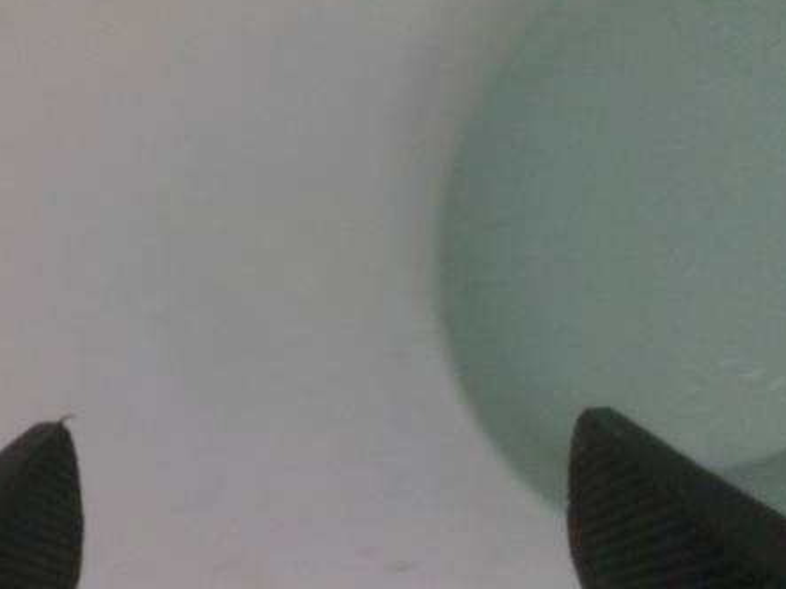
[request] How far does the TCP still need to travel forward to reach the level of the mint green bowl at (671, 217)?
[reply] 129 millimeters ahead.
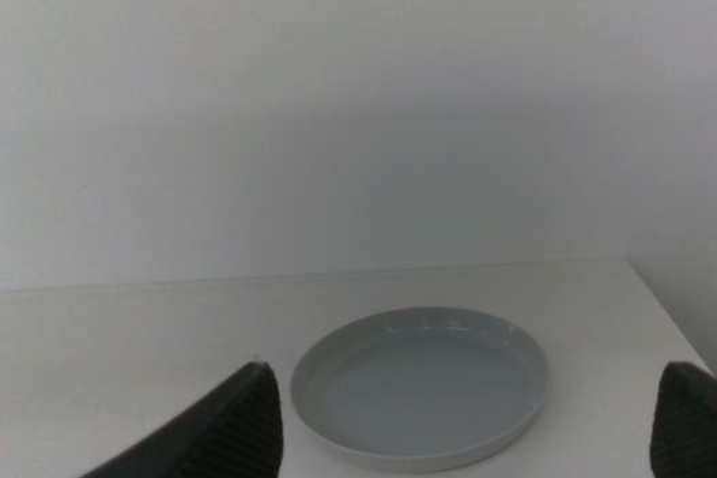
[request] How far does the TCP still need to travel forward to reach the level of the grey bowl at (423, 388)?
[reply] 289 millimeters ahead.
